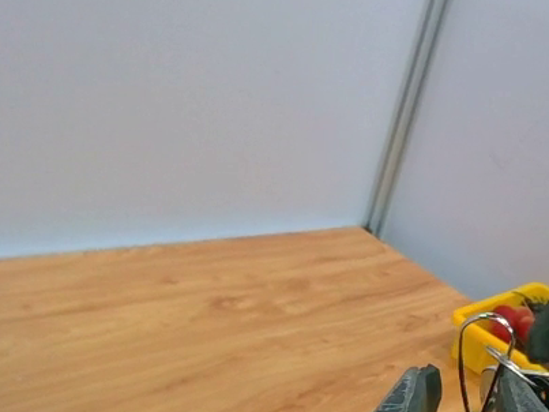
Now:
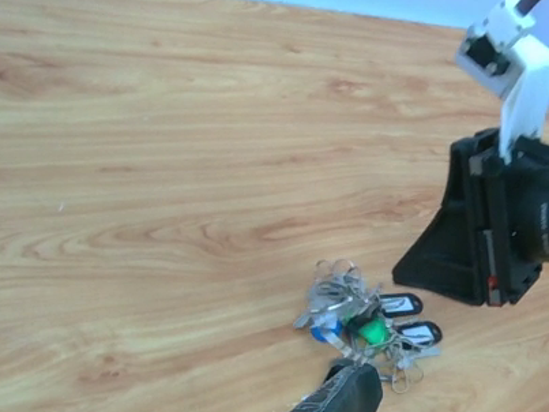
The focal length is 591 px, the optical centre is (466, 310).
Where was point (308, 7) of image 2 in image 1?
[182, 242]
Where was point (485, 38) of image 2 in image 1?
moved
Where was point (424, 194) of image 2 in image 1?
[323, 381]
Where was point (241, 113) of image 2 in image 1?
[123, 350]
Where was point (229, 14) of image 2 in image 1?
[103, 265]
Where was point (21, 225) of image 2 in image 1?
out of view
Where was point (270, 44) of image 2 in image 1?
[147, 282]
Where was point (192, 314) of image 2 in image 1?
out of view
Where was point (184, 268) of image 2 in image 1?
out of view
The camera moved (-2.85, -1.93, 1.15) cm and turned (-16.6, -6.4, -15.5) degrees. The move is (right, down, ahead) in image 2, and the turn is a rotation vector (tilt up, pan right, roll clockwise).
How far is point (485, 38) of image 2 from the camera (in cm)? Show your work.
Same point in image 1: it moved, so can't triangulate
Depth by eye: about 30.6 cm
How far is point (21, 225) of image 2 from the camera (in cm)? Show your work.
Same point in image 1: out of view, so can't triangulate
Depth by eye: about 39.0 cm
